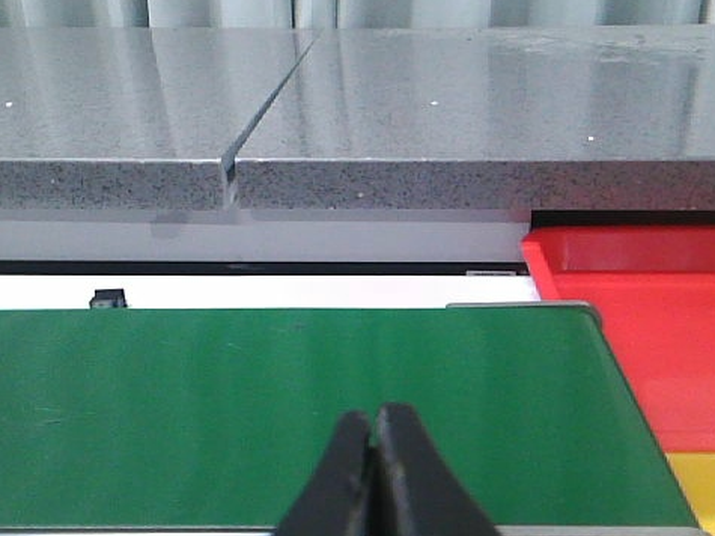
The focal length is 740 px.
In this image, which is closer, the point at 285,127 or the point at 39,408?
the point at 39,408

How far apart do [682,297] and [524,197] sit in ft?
0.432

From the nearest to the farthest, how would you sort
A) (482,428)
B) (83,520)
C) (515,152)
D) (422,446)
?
(422,446)
(83,520)
(482,428)
(515,152)

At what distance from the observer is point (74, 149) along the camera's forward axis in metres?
0.553

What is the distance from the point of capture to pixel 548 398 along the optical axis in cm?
31.4

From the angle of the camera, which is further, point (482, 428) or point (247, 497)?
point (482, 428)

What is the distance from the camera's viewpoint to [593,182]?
518 millimetres

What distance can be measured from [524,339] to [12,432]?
22.7 cm

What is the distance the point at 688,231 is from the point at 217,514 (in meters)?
0.417

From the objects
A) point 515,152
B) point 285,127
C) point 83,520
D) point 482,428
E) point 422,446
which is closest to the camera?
point 422,446

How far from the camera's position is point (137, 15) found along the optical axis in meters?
1.139

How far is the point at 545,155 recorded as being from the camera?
52.0cm

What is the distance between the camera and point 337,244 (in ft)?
1.868

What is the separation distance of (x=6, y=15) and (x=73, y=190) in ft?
2.615

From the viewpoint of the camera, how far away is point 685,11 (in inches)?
42.26

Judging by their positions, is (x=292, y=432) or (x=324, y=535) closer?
(x=324, y=535)

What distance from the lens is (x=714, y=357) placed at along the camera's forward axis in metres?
0.455

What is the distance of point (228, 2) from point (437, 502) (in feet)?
3.654

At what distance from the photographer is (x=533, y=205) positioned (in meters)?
0.529

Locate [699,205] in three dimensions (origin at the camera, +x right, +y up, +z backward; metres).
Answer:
(0.240, 0.044, -0.520)

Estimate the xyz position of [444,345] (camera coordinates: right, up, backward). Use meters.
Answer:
(0.042, -0.037, -0.352)

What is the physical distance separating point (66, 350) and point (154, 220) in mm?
221

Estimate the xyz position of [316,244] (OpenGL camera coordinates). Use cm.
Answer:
(-3.1, 1.8, -57.0)
